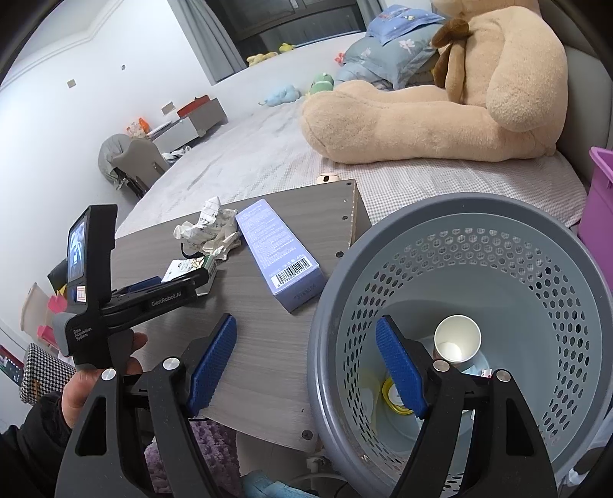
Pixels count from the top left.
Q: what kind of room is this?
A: a bedroom
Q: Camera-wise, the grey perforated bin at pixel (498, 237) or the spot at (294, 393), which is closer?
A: the spot at (294, 393)
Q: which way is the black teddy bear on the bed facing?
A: The big teddy bear on the bed is tan, not black, and its legs stretch out to the left.
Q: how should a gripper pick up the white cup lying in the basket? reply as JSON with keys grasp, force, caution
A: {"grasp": "pinch the cup wall at the rim, one finger inside and one outside", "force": "light", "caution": "don't crush it or hit the basket sides on the way in"}
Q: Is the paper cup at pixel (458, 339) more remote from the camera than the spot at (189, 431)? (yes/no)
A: yes
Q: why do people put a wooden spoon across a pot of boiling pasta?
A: It helps pop the foam bubbles and slow the pot from boiling over.
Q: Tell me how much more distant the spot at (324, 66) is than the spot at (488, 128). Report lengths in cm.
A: Around 94.7 cm deeper.
